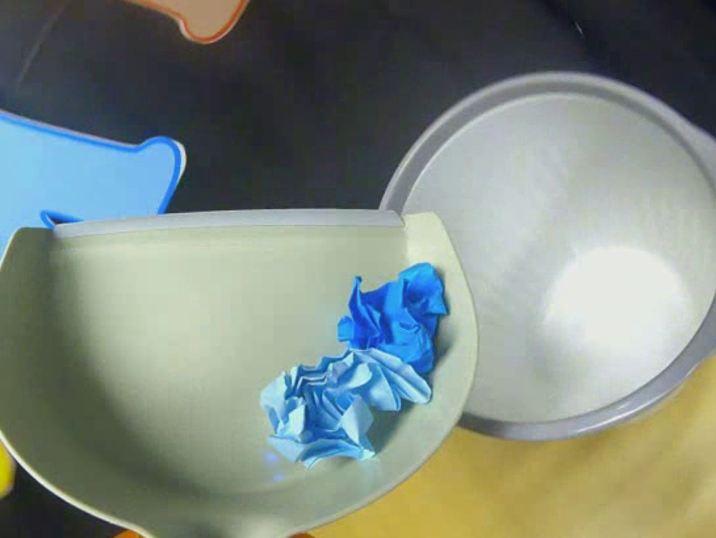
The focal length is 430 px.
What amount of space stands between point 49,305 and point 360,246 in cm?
12.5

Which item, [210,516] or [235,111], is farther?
[235,111]

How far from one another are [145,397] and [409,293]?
10.7cm

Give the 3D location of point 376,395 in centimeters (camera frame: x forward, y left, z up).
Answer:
(14.2, -0.8, -4.9)

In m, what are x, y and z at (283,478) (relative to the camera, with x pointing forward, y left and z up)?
(0.124, 0.021, -0.079)

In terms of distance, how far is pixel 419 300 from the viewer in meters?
0.16

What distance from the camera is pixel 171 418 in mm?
125

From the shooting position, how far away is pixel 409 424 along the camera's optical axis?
0.446 feet

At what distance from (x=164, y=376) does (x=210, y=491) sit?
0.05 meters

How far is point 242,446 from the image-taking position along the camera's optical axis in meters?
0.13

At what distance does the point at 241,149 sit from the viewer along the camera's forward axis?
1.502 ft

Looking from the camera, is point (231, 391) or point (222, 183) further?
point (222, 183)

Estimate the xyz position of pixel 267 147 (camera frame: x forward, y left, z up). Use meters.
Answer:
(0.474, 0.097, 0.164)

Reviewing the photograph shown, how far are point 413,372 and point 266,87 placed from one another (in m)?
0.43

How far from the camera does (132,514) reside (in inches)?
3.40

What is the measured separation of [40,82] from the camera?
12.18 inches

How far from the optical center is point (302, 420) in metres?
0.13

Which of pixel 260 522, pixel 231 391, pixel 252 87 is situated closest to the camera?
pixel 260 522

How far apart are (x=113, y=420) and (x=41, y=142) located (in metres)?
0.40

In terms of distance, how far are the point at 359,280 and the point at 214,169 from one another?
14.10 inches

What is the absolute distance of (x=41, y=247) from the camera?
0.13 metres

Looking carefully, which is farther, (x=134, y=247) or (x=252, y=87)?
(x=252, y=87)

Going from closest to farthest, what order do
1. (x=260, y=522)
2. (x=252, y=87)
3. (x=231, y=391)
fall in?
1. (x=260, y=522)
2. (x=231, y=391)
3. (x=252, y=87)
